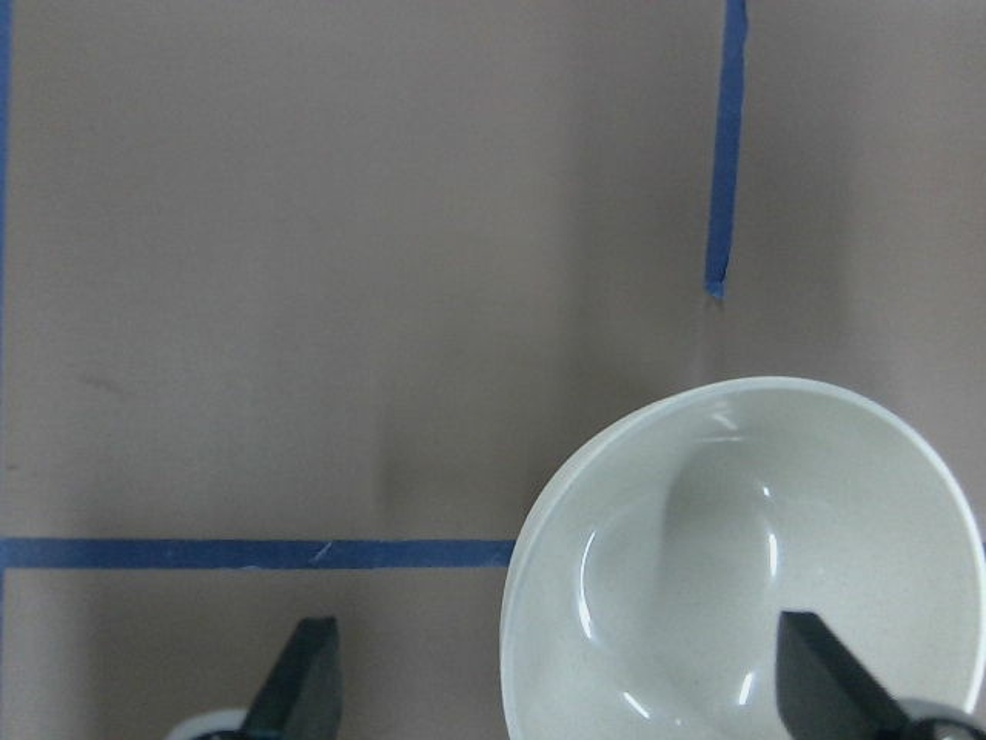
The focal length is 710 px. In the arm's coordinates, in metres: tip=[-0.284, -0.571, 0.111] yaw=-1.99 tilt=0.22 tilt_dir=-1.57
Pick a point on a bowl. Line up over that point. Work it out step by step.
Bowl: at (744, 500)
Where the gripper would land: (477, 524)
Error right in the picture ≈ 0.107 m
Error up in the picture ≈ 0.003 m
Picture right, in the arm's axes = (cos(yaw), sin(yaw)) = (cos(-1.99), sin(-1.99)) = (-0.407, -0.913)
Picture up, in the arm's axes = (-sin(yaw), cos(yaw)) = (0.913, -0.407)
Move = error right × picture right + error up × picture up = 0.107 × (-0.407, -0.913) + 0.003 × (0.913, -0.407) = (-0.041, -0.099) m
New position = tip + move = (-0.284, -0.571) + (-0.041, -0.099) = (-0.325, -0.670) m
Distance to move = √((-0.041)² + (-0.099)²) = 0.107 m
Already lined up (within 0.02 m)? 0.107 ≥ 0.02, so no
